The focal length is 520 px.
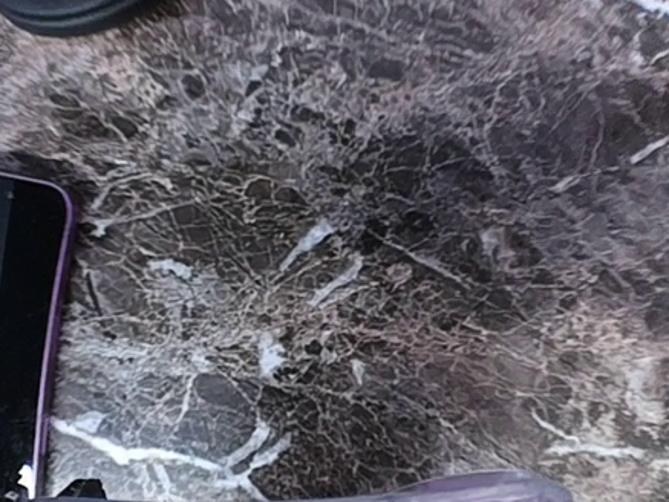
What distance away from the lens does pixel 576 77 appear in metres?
0.187

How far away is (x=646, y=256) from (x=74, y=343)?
224 mm

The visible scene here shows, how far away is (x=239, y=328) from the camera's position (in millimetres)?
179

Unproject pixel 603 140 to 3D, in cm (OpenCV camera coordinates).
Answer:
(10.7, -4.3, 18.6)

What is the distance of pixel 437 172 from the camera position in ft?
0.601

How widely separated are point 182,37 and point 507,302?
0.155 m

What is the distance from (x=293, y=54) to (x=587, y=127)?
0.117 m

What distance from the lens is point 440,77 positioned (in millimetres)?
184

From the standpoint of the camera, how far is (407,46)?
0.184 meters

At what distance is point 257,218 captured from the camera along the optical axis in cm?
18.0

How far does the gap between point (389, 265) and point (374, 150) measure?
4.1 cm

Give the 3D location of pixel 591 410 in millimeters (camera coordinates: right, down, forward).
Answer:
(101, 62, 183)

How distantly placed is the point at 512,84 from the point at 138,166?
0.467 ft

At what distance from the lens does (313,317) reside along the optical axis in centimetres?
18.0

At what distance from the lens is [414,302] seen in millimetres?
182

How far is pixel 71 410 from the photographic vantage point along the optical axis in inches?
6.92

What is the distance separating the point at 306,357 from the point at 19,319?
108mm

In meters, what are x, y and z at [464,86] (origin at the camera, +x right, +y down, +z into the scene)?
(0.049, -0.061, 0.185)
